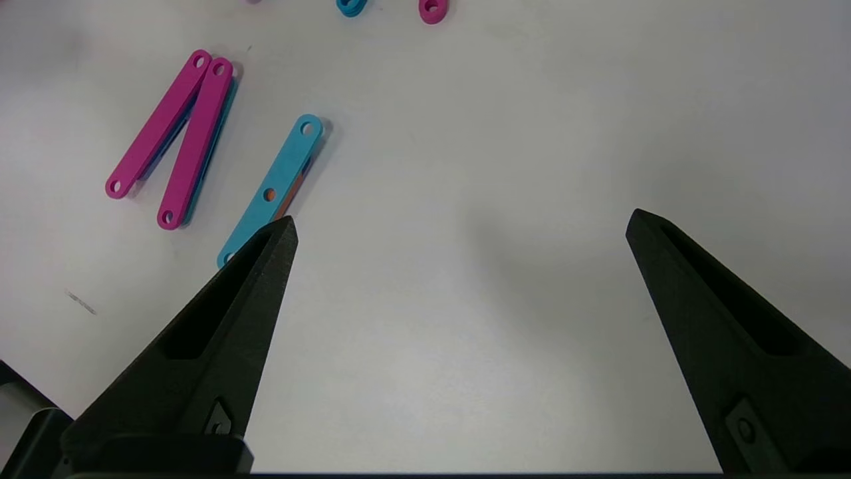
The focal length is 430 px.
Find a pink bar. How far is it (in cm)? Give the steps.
Position in the image: (181, 92)
Endpoints: (111, 197), (207, 53)
Size in the image = √((207 − 111)² + (197 − 53)²) = 173 px
Physical size ≈ 12.8 cm
Depth = focal length × physical size ÷ size in the image = 430 × 12.8 ÷ 173 = 31.8 cm
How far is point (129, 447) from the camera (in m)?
0.063
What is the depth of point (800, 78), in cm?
22.5
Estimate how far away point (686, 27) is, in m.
0.243
